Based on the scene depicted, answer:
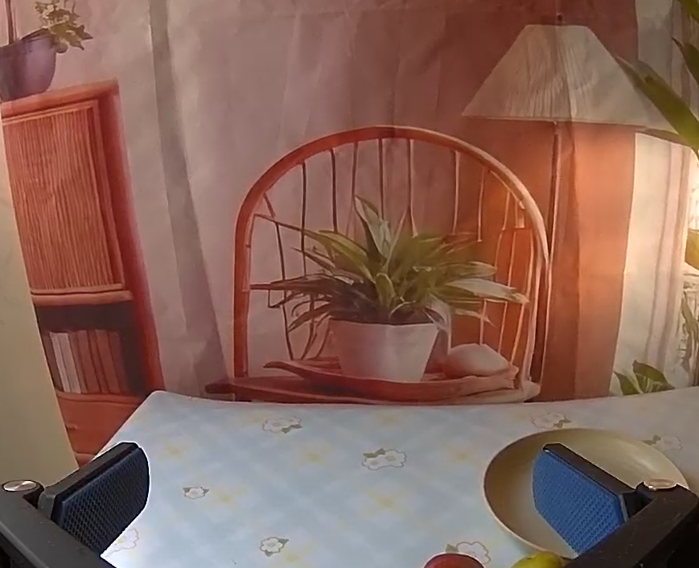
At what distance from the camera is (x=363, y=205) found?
29.40 inches

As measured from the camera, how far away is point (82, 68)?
721 millimetres

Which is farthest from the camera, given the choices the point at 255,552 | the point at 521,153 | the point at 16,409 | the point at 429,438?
the point at 16,409

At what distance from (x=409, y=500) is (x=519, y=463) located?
117 millimetres

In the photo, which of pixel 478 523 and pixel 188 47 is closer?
pixel 478 523

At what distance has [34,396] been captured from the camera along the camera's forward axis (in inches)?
41.52

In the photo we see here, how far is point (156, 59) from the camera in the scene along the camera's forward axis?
0.709 metres

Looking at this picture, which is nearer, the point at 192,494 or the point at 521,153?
the point at 192,494

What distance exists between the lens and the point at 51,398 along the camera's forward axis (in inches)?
42.20

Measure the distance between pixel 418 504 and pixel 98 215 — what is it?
57.7 cm

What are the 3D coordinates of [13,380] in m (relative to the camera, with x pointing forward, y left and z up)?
(1.022, 0.650, -0.185)

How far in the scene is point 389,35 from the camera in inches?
26.38

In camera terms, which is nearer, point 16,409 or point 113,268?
point 113,268

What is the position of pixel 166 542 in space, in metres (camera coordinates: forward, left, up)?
(0.496, 0.168, -0.236)

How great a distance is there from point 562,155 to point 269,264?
0.404 m

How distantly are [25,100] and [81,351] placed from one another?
395mm

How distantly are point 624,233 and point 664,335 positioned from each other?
0.171m

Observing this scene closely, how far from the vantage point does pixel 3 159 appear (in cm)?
92.5

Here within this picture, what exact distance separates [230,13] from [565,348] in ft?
2.049

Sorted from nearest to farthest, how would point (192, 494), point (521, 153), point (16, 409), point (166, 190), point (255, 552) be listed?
point (255, 552) → point (192, 494) → point (521, 153) → point (166, 190) → point (16, 409)

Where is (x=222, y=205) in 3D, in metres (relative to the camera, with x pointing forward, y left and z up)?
(0.772, 0.166, 0.103)

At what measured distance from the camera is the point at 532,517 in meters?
0.502

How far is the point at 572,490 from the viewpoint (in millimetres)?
112
